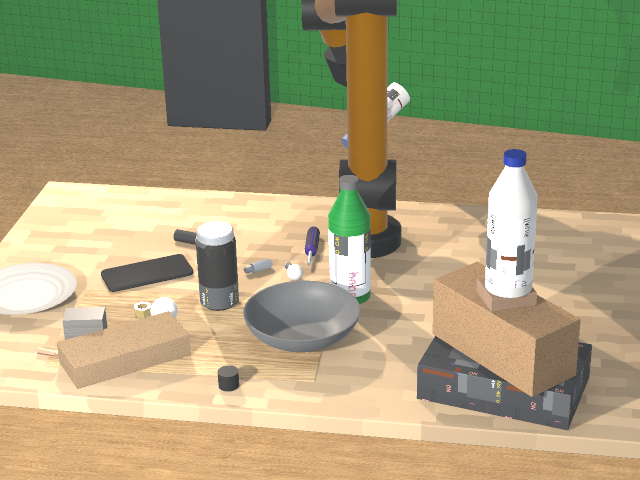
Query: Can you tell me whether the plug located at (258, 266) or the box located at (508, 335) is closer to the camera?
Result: The box.
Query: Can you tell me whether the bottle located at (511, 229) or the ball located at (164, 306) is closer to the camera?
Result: The bottle.
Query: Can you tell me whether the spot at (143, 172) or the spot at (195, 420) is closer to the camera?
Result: The spot at (195, 420).
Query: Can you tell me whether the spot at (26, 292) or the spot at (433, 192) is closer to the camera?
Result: The spot at (26, 292).
